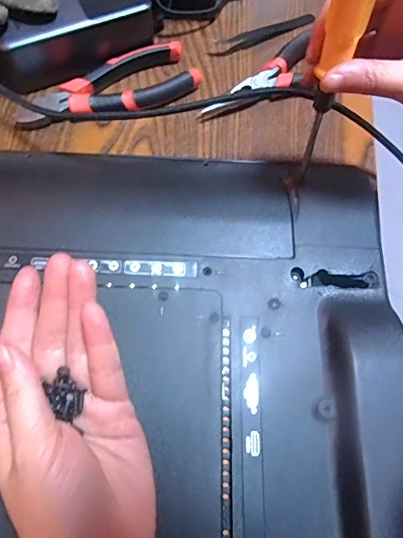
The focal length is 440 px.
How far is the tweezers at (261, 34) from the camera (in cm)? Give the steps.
Opposite edges: (209, 53), (314, 18)
Real span parallel to the image plane ≈ 10.8 cm
Apparent span = √((314 - 209)² + (53 - 18)²) = 111 px
Distance from the camera = focal length · real span / apparent span = 440 · 10.8 / 111 = 42.8 cm
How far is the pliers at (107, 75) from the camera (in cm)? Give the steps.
Opposite edges: (15, 123), (200, 70)
Real span parallel to the image plane ≈ 16.8 cm
Apparent span = √((200 - 15)² + (123 - 70)²) = 192 px
Distance from the camera = focal length · real span / apparent span = 440 · 16.8 / 192 = 38.5 cm
